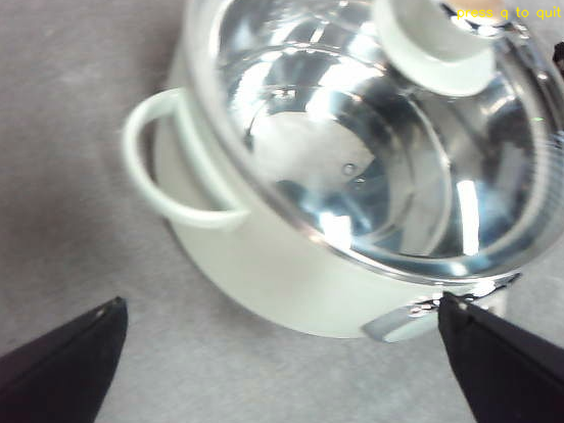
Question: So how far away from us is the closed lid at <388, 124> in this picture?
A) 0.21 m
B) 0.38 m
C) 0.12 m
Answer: B

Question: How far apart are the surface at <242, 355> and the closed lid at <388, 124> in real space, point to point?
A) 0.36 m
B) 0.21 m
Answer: B

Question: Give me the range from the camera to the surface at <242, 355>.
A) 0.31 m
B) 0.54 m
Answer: A

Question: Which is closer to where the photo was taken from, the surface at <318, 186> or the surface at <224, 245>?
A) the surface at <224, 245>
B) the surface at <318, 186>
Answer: A

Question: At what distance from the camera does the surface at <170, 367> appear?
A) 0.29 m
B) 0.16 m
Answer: A

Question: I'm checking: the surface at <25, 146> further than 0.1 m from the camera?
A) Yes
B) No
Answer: A

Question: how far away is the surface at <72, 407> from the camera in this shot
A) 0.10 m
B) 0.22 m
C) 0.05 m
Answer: A

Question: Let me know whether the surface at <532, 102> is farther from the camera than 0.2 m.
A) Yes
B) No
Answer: A

